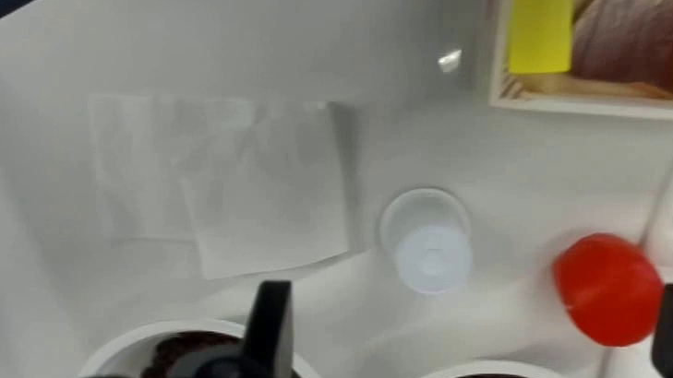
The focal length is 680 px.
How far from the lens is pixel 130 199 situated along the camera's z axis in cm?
38.4

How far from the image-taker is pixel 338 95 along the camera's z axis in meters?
0.36

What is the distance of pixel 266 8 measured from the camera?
14.02 inches

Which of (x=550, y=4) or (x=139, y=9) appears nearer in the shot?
(x=550, y=4)

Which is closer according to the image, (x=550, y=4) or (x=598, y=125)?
(x=550, y=4)

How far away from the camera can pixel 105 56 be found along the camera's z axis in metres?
0.37

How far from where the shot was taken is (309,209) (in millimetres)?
380

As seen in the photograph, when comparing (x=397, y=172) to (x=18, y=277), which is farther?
(x=18, y=277)

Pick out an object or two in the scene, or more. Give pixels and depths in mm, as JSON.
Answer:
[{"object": "towel", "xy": [267, 190], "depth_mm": 379}]

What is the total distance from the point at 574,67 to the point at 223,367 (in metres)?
0.28

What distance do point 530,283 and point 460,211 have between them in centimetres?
6.1

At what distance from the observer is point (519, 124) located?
0.36 meters

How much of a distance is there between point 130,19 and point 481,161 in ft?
0.66

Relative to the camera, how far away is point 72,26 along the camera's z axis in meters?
0.36

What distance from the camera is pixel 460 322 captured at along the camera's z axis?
0.39m

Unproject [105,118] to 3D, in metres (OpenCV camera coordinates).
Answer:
(-0.126, -0.038, 0.373)

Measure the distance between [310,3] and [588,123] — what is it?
0.16 metres

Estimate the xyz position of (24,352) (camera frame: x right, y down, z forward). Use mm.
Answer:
(-191, 101, 412)
